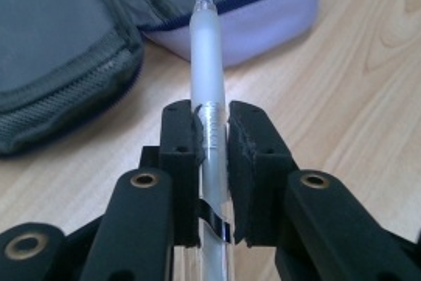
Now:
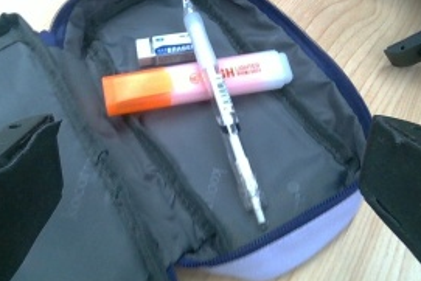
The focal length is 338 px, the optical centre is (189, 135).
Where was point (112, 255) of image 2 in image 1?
[86, 12]
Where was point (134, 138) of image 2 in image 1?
out of view
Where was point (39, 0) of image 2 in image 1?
out of view
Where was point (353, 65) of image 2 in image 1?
out of view
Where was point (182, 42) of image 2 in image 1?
out of view
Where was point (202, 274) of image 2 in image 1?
[167, 62]
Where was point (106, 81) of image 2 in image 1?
out of view
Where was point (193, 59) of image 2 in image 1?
out of view
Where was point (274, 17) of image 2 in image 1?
out of view
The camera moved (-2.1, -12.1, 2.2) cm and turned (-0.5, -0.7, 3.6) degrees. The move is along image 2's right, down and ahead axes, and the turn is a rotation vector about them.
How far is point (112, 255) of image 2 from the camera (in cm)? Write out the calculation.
In image 1: (86, 12)
Lens distortion: small
With the camera's turn undone = (86, 12) rotated by (0.5, 0.7, -3.6) degrees = (83, 16)
Parallax in y = 16 - 255 = -239 px
Pixels from centre = 16 - 135 = -119 px
Depth = (focal length * move down - pixels from centre * move ahead) / parallax = (338 * (-12.1) - (-119) * 2.2) / (-239) = (-4089.8 - (-261.8)) / (-239) = -3828 / (-239) = 16.0 cm
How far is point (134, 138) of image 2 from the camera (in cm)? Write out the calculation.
In image 1: out of view, so can't triangulate
Depth by eye ~ 21.1 cm
